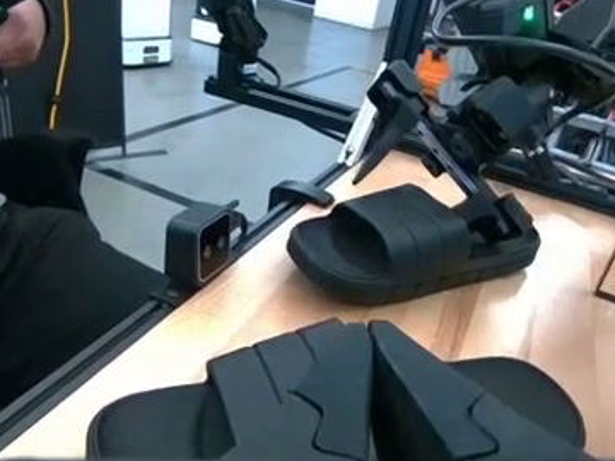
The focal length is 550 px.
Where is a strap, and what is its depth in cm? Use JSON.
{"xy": [421, 231], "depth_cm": 40.8}
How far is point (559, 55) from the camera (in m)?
0.45
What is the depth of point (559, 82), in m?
0.47
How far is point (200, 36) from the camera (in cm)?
373.5
